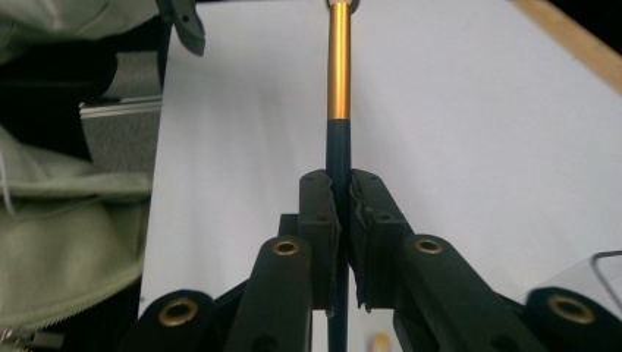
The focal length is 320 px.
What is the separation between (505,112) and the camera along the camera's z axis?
33.7cm

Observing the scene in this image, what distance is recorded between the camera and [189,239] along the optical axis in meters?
0.24

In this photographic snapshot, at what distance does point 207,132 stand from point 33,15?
172 millimetres

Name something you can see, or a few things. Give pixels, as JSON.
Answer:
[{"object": "slim black-and-gold makeup brush", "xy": [338, 88]}]

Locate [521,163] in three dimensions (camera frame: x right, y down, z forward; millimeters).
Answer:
(197, -11, 295)

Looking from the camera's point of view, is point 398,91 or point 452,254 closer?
point 452,254

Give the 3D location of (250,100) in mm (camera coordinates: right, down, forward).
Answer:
(-63, -79, 334)

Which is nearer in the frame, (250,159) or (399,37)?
(250,159)

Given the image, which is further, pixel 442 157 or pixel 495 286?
pixel 442 157

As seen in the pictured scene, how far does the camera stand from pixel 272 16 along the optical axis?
1.430 ft

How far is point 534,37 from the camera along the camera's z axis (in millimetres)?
429

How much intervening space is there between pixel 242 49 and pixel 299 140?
0.540ft

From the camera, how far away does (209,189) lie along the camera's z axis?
10.46 inches

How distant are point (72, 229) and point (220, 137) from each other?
0.14 meters

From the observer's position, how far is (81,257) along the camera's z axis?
24.4 cm

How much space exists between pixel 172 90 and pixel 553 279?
14.90 inches

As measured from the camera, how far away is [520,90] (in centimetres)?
36.0

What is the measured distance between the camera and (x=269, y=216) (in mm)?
253
